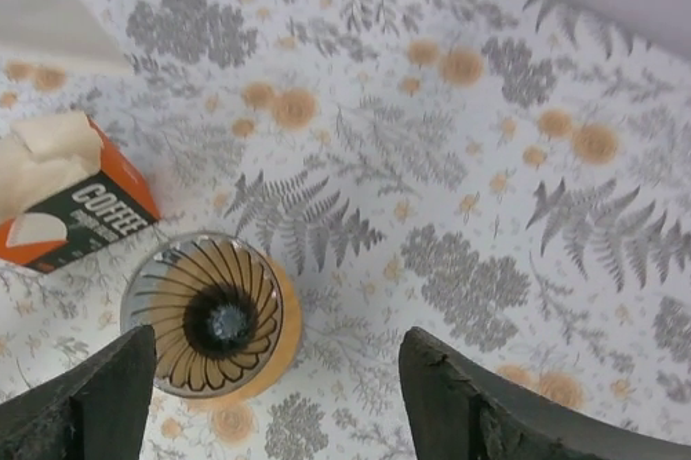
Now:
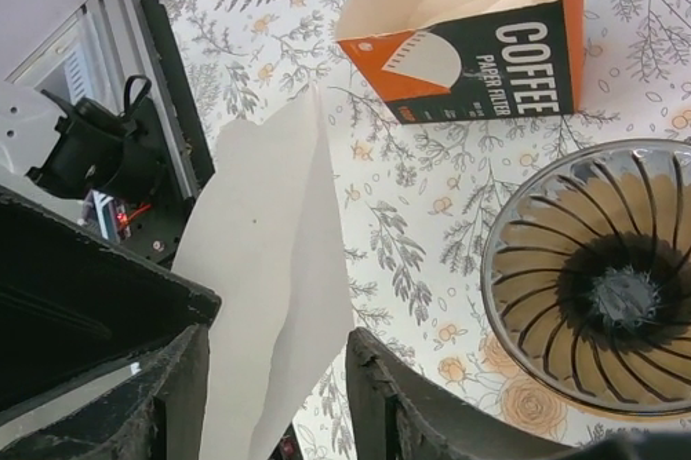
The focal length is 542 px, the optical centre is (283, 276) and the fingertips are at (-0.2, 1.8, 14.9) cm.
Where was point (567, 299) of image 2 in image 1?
[194, 341]
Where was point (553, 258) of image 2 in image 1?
[173, 321]
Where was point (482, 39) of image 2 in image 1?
[66, 204]
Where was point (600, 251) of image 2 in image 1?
[198, 304]
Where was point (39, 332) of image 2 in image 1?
out of view
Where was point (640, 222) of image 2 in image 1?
[206, 279]
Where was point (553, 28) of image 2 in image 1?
[107, 184]
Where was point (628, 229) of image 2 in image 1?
[202, 286]
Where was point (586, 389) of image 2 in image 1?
[235, 378]
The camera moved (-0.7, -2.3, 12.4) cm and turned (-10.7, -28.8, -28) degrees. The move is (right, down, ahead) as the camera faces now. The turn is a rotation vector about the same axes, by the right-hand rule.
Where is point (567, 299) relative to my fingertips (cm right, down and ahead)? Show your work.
Match in image 1: (194, 341)
Lens distortion: small
Corrected for the turn = (194, 341) rotated by (10.7, 28.8, 28) degrees = (468, 259)
Parallax in x = 468 − 567 = -99 px
Pixels from centre = 468 − 283 = 185 px
Depth = (focal length × move right − pixels from centre × move ahead) ÷ parallax = (542 × (-0.7) − 185 × 12.4) ÷ (-99) = (-379.4 − 2294) ÷ (-99) = -2673.4 ÷ (-99) = 27.0 cm
Right of the camera ≈ 14.3 cm
Down from the camera ≈ 1.2 cm
Offset = (right, down, depth) − fingertips = (14.3, 1.2, 27.0) − (-0.2, 1.8, 14.9) = (14.5, -0.6, 12.1) cm
Would closing now pinch that exact spot? no
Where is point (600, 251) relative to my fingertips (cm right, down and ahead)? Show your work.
Match in image 1: (198, 304)
Lens distortion: small
Corrected for the turn = (198, 304) rotated by (10.7, 28.8, 28) degrees = (492, 227)
Parallax in x = 492 − 600 = -108 px
Pixels from centre = 492 − 283 = 209 px
Depth = (focal length × move right − pixels from centre × move ahead) ÷ parallax = (542 × (-0.7) − 209 × 12.4) ÷ (-108) = (-379.4 − 2591.6) ÷ (-108) = -2971 ÷ (-108) = 27.5 cm
Right of the camera ≈ 16.3 cm
Down from the camera ≈ -1.3 cm
Offset = (right, down, depth) − fingertips = (16.3, -1.3, 27.5) − (-0.2, 1.8, 14.9) = (16.5, -3.1, 12.6) cm
Would closing now pinch that exact spot? no
